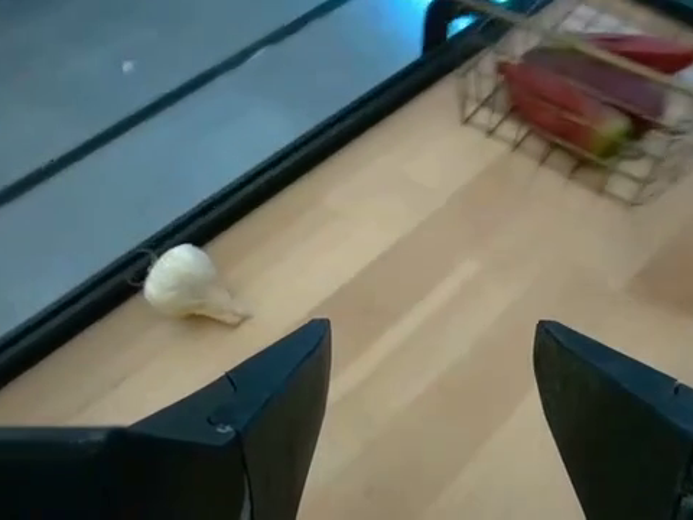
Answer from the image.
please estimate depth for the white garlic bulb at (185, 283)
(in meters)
about 0.307 m

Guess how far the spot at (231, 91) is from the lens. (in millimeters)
about 1590 mm

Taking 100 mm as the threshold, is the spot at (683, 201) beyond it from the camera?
yep

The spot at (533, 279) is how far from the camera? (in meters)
about 0.325 m

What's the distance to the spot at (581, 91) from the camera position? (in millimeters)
about 366 mm

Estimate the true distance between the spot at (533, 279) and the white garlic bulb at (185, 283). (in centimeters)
about 23.7 cm

